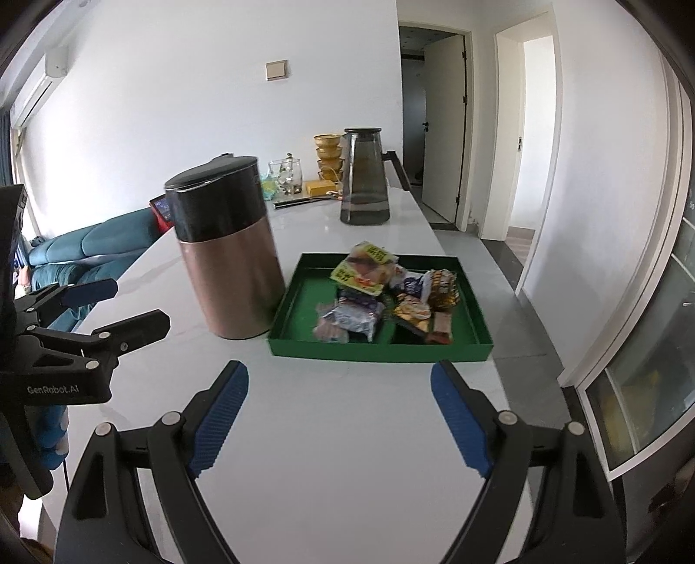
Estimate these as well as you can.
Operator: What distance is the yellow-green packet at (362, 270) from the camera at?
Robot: About 0.381 m.
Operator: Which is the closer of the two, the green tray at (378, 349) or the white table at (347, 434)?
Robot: The white table.
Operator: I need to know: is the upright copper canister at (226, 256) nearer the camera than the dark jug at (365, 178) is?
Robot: Yes.
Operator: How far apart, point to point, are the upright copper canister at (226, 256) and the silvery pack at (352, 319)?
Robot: About 0.176 m.
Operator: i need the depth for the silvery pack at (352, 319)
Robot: About 0.340 m.
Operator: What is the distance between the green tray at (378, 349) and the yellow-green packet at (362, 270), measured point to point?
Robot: About 0.118 m.
